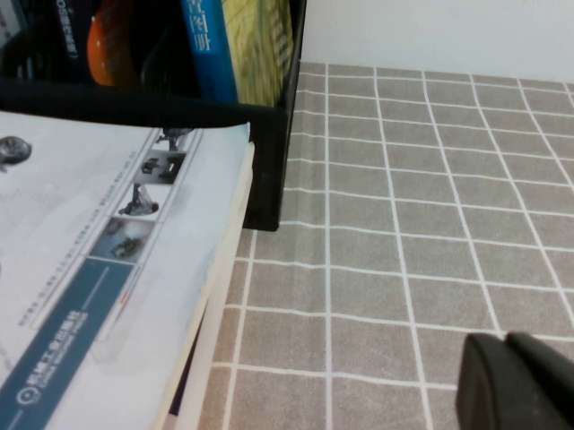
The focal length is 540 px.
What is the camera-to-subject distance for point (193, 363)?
8.80 inches

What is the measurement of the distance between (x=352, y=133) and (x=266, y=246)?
16.7 cm

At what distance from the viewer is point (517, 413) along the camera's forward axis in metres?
0.083

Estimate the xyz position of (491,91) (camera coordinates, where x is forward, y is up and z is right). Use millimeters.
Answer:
(548, 135, 205)

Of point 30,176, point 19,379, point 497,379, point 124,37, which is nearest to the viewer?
point 497,379

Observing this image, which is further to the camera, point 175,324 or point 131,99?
point 131,99

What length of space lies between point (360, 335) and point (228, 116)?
0.143 metres

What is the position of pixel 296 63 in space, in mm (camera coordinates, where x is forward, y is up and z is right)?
(378, 113, 8)

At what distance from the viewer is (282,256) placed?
1.130 feet

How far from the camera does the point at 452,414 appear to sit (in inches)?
10.68

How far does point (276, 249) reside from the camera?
349mm

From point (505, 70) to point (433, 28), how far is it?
9.2cm

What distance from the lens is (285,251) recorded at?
34.8 centimetres

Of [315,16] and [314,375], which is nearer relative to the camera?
[314,375]

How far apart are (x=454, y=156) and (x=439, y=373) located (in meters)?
0.221

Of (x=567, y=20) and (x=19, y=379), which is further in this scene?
(x=567, y=20)

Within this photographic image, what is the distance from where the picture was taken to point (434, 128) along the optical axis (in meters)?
0.486

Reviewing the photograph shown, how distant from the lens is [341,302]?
320 mm

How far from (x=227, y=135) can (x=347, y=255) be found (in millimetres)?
114

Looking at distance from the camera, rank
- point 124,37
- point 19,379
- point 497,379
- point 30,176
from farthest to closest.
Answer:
point 124,37, point 30,176, point 19,379, point 497,379

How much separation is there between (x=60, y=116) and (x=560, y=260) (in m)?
0.326

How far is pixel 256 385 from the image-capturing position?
274mm

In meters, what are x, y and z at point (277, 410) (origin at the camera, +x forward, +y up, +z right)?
(0.264, -0.089, -0.004)
